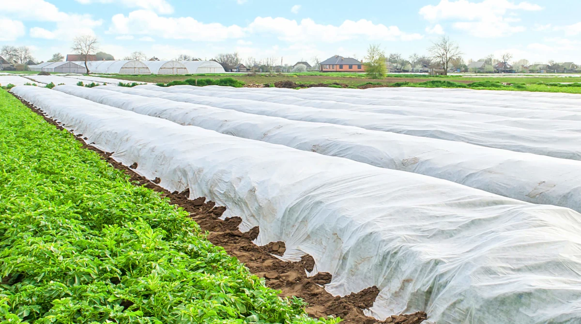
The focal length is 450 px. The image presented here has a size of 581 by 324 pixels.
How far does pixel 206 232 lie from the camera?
484cm

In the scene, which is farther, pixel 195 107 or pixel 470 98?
pixel 470 98

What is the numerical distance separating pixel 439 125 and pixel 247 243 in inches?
225

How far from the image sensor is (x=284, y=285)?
13.9 ft

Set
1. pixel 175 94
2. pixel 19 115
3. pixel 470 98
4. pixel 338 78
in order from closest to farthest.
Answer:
pixel 19 115 < pixel 470 98 < pixel 175 94 < pixel 338 78

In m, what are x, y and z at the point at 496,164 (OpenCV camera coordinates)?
(2.71, 0.04, 5.96)

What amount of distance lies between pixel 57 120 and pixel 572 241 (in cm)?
1663

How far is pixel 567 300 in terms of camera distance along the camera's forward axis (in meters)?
2.81

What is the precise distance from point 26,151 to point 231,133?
4495mm

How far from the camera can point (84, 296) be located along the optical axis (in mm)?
2889

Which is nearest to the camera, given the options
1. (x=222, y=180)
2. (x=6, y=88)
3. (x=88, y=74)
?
(x=222, y=180)

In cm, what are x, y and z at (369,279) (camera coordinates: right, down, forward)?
(70, 104, 400)

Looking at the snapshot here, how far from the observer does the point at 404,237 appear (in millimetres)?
3934

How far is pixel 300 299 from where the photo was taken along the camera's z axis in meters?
3.19

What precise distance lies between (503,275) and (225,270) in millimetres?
2063

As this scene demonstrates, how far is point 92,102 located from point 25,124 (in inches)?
264

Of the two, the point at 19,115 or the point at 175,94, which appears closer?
the point at 19,115

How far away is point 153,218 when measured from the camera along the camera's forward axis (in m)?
4.62

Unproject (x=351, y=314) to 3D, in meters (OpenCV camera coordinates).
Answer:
(0.49, 1.23, 3.66)

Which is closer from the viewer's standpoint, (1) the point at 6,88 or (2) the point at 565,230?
(2) the point at 565,230

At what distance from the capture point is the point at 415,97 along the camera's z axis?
18.5m

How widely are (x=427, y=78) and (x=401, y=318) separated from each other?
4911 centimetres

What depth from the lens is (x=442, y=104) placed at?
14344mm
